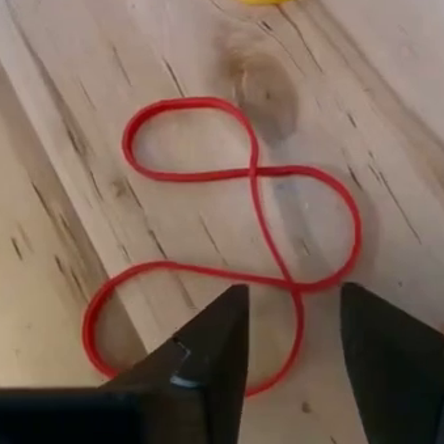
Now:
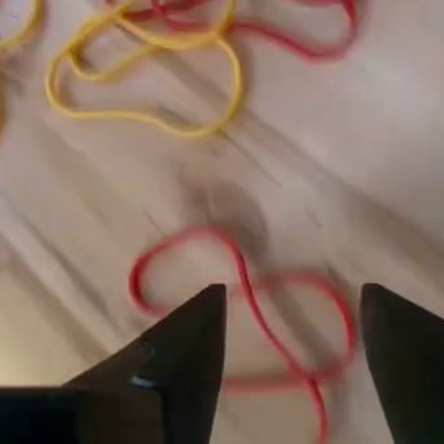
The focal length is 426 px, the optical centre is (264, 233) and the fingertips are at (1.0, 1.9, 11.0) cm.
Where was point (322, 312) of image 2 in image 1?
[330, 220]
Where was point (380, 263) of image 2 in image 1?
[409, 182]
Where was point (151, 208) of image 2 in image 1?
[175, 65]
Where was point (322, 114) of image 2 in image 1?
[396, 18]
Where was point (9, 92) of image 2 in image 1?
out of view
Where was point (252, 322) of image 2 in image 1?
[249, 214]
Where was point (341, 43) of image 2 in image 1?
out of view
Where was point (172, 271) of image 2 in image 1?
[176, 136]
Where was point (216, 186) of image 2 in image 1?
[256, 62]
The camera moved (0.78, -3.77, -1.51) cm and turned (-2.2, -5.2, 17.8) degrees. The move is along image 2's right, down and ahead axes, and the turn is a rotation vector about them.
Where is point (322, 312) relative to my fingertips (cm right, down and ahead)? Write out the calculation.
Same point in image 1: (330, 220)
Lens distortion: small
Corrected for the turn = (330, 220) rotated by (2.2, 5.2, -17.8) degrees = (360, 177)
Parallax in y = 177 − 312 = -135 px
Pixels from centre = 177 − 233 = -56 px
Depth = (focal length × move down − pixels from centre × move ahead) ÷ parallax = (426 × (-3.77) − (-56) × (-1.51)) ÷ (-135) = (-1606.02 − 84.56) ÷ (-135) = -1690.58 ÷ (-135) = 12.5 cm
Right of the camera = (x − centre x) × depth ÷ focal length = (322 − 264) × 12.5 ÷ 426 = 1.7 cm
Down from the camera = (y − centre y) × depth ÷ focal length = (312 − 233) × 12.5 ÷ 426 = 2.3 cm
Offset = (right, down, depth) − fingertips = (1.7, 2.3, 12.5) − (1.0, 1.9, 11.0) = (0.7, 0.4, 1.5) cm
Is that point where the fingertips would close? maybe
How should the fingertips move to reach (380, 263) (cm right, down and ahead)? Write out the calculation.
Same point in image 1: (409, 182)
Lens distortion: small
Corrected for the turn = (409, 182) rotated by (2.2, 5.2, -17.8) degrees = (428, 114)
Parallax in y = 114 − 263 = -149 px
Pixels from centre = 114 − 233 = -119 px
Depth = (focal length × move down − pixels from centre × move ahead) ÷ parallax = (426 × (-3.77) − (-119) × (-1.51)) ÷ (-149) = (-1606.02 − 179.69) ÷ (-149) = -1785.71 ÷ (-149) = 12.0 cm
Right of the camera = (x − centre x) × depth ÷ focal length = (380 − 264) × 12.0 ÷ 426 = 3.3 cm
Down from the camera = (y − centre y) × depth ÷ focal length = (263 − 233) × 12.0 ÷ 426 = 0.8 cm
Offset = (right, down, depth) − fingertips = (3.3, 0.8, 12.0) − (1.0, 1.9, 11.0) = (2.3, -1.1, 1.0) cm
Is that point where the fingertips would close? maybe
